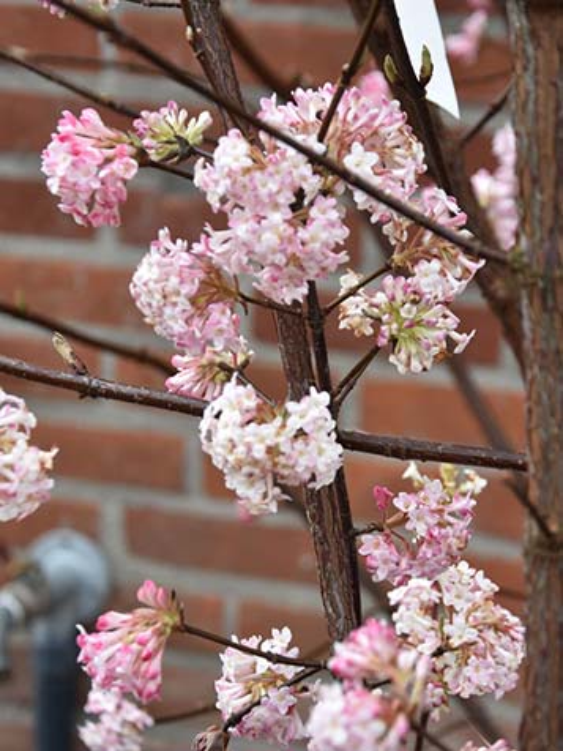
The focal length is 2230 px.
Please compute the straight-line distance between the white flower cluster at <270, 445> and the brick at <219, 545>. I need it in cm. 136.5 centimetres
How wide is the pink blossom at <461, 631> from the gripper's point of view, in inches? 2.7 inches
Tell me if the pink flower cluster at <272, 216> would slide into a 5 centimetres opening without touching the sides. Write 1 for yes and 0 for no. 0
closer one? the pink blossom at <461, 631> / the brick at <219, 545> The pink blossom
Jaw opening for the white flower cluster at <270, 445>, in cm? 6.2 centimetres
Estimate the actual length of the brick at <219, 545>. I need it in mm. 198 millimetres
